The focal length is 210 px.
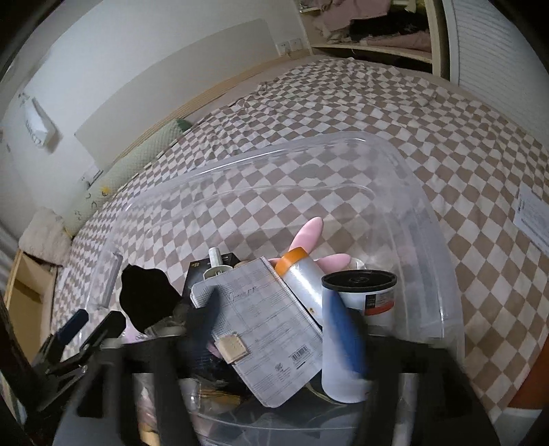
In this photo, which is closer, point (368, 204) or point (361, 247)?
point (361, 247)

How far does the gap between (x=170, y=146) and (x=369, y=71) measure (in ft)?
3.003

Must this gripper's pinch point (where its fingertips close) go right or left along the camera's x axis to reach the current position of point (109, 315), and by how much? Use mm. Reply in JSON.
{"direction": "left", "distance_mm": 132}

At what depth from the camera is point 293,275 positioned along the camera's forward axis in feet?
0.747

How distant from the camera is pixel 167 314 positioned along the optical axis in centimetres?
27.2

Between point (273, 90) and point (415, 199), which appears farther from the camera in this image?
point (273, 90)

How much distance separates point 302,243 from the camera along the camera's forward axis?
0.872ft

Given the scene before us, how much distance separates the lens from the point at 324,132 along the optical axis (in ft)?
1.665

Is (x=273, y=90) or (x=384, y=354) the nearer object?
(x=384, y=354)

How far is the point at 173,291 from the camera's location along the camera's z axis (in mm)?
300

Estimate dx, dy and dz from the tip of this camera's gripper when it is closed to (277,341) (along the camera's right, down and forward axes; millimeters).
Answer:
(0, 67, 59)

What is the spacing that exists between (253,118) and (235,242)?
1.651 feet

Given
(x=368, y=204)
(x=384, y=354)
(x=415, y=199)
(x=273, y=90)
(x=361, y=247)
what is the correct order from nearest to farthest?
(x=384, y=354), (x=415, y=199), (x=361, y=247), (x=368, y=204), (x=273, y=90)

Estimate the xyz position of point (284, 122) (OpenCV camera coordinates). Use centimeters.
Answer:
(2.4, -35.4, 59.6)

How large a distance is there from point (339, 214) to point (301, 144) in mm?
200

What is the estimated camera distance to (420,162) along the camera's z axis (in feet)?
1.169

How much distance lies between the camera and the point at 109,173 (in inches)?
31.36

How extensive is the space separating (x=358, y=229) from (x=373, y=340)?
0.292 metres

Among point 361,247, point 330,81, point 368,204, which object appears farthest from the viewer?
point 330,81

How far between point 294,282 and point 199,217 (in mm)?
352

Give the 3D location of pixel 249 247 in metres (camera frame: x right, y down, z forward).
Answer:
(-0.051, 0.022, 0.398)

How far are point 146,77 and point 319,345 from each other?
1.195m

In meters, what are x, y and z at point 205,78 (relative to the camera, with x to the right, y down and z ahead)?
(-0.366, -0.810, 0.822)

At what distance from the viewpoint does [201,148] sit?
69.0 cm

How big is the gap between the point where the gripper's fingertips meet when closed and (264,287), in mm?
102

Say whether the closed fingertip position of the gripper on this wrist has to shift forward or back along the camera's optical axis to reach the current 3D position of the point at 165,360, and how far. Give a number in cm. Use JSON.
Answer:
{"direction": "back", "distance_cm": 7.2}

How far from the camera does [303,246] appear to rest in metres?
0.266
